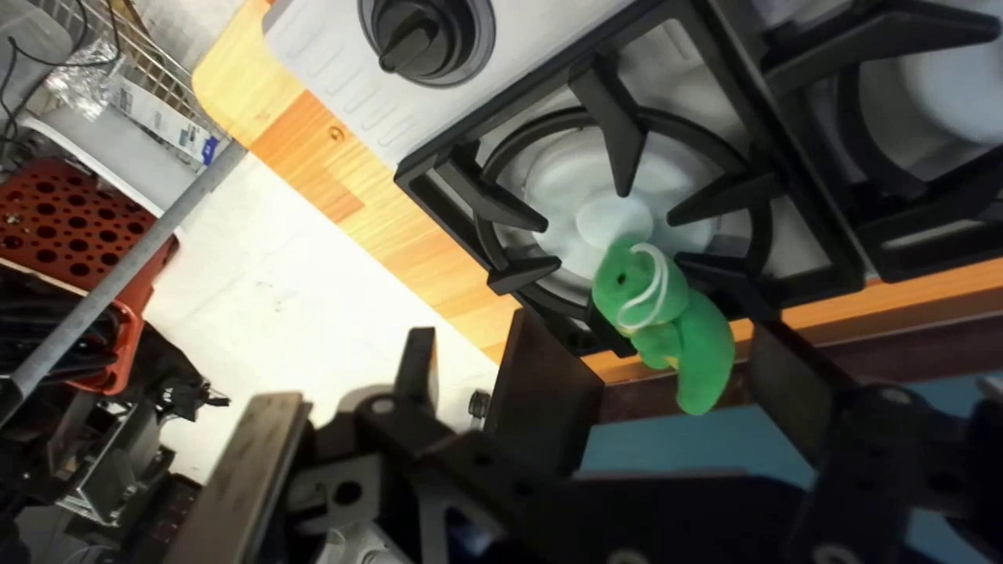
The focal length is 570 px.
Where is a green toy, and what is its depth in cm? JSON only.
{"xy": [706, 345], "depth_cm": 21.0}
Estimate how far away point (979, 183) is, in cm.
16.7
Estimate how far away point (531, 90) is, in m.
0.193
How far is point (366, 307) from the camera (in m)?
1.490
